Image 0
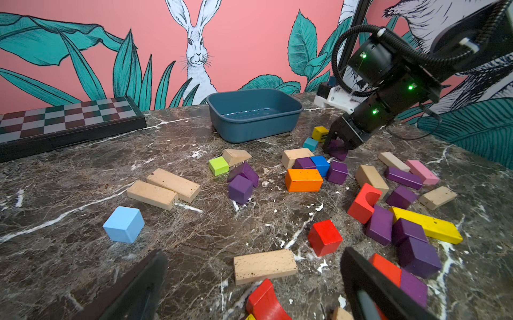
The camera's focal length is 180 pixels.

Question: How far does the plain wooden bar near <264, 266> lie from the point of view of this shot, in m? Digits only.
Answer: 0.212

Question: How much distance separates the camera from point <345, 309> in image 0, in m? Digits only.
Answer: 0.199

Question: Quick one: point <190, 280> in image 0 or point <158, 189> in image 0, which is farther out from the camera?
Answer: point <158, 189> in image 0

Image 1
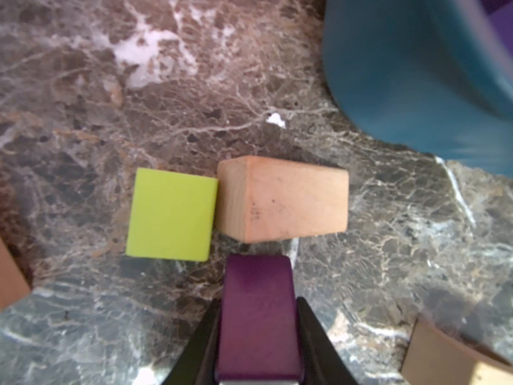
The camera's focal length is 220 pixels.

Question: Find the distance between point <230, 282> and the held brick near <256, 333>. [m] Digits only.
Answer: 0.019

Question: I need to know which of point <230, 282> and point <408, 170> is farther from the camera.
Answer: point <408, 170>

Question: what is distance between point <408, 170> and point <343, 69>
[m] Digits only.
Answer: 0.067

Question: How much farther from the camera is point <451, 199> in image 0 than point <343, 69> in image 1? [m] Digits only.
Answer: 0.259

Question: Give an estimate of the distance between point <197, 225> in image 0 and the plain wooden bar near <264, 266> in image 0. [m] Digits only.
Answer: 0.109

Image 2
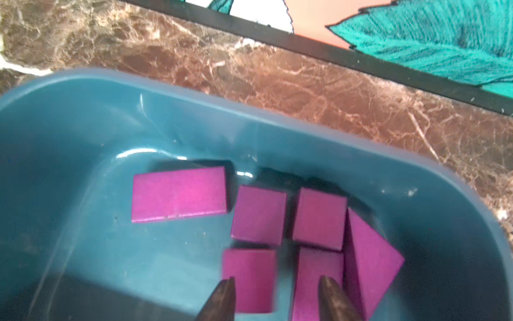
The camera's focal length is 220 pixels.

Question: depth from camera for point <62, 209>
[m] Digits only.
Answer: 0.145

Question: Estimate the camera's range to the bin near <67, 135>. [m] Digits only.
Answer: 0.134

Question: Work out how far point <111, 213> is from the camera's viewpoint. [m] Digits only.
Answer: 0.155

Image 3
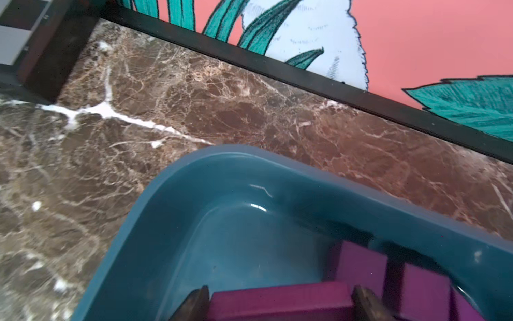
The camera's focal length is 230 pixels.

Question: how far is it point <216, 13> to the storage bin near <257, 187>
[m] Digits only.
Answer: 0.182

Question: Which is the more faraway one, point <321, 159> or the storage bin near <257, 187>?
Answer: point <321, 159>

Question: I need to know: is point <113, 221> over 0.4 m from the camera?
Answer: no

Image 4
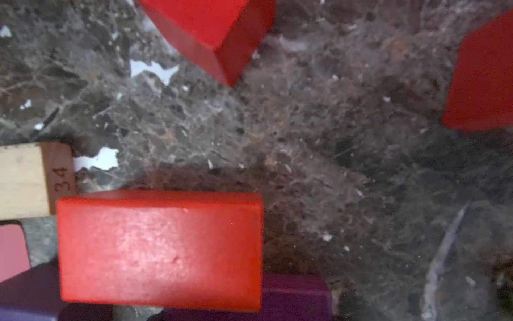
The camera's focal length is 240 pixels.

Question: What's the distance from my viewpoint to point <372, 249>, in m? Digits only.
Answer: 0.094

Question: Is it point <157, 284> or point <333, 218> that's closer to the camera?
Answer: point <157, 284>

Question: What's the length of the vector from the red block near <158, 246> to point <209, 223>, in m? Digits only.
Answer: 0.016

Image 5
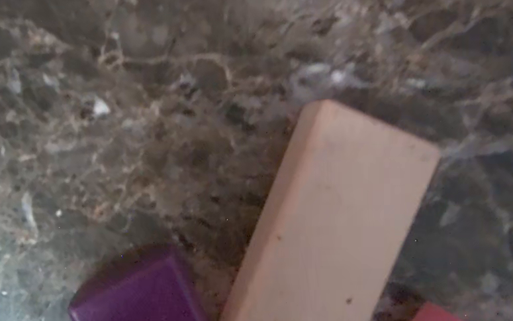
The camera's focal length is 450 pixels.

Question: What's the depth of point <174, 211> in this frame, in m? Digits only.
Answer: 0.115

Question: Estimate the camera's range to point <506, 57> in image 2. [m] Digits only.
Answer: 0.178

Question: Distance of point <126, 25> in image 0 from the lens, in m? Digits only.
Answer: 0.435

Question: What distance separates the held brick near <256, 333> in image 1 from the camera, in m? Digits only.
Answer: 0.073

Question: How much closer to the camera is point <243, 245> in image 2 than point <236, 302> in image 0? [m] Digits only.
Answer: 0.056

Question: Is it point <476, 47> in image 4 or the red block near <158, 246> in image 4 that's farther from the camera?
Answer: point <476, 47> in image 4

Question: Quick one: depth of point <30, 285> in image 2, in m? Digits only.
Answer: 0.134

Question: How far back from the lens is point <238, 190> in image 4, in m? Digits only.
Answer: 0.095

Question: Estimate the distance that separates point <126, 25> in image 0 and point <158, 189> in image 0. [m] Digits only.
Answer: 0.413

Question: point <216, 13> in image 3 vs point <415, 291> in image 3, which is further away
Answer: point <216, 13> in image 3

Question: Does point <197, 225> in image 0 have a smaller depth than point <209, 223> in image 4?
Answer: no

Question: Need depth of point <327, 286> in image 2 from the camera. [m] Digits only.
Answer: 0.082

